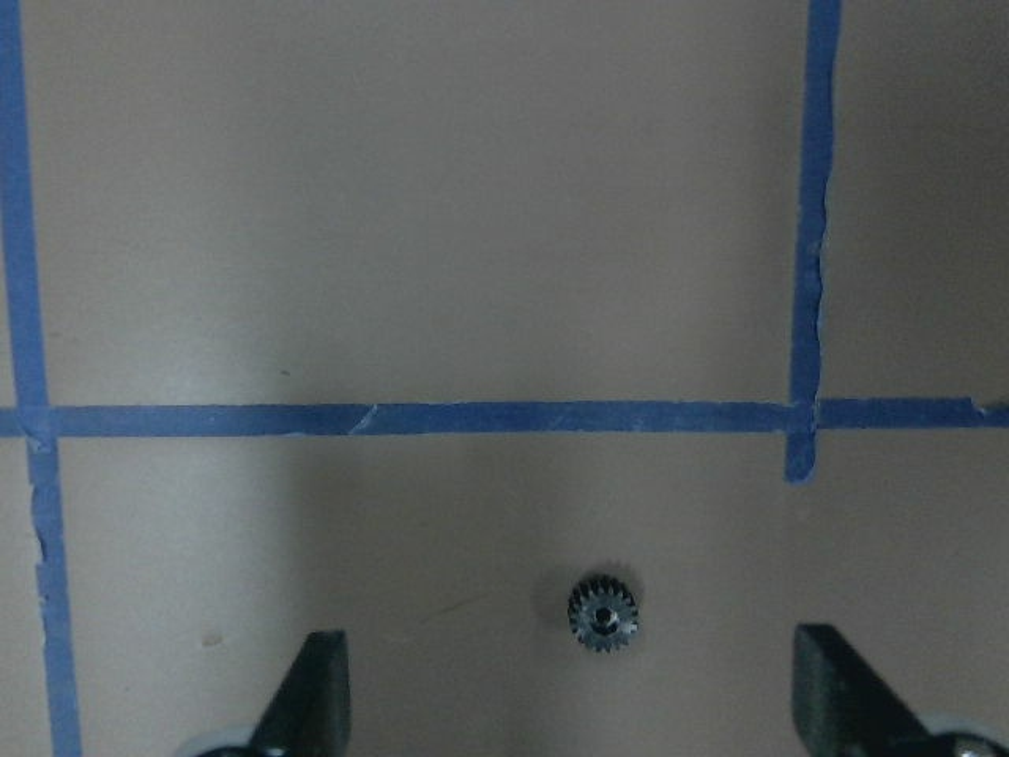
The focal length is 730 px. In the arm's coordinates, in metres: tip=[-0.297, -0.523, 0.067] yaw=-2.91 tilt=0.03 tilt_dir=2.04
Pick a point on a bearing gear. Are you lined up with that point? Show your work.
Bearing gear: pixel (601, 606)
Going straight down, the gripper lands at: (545, 526)
Gap right in the image ≈ 0.018 m
Gap up in the image ≈ -0.025 m
Image right, in the arm's axes = (cos(yaw), sin(yaw)) = (cos(-2.91), sin(-2.91)) = (-0.973, -0.230)
Image up, in the arm's axes = (-sin(yaw), cos(yaw)) = (0.230, -0.973)
Move = gap right · image right + gap up · image up = 0.018 · (-0.973, -0.230) + (-0.025) · (0.230, -0.973) = (-0.023, 0.020) m
New position = tip + move = (-0.297, -0.523) + (-0.023, 0.020) = (-0.320, -0.503) m
Length of the move = √((-0.023)² + 0.020²) = 0.030 m
Lined up (within 0.02 m)? 0.030 ≥ 0.02, so no
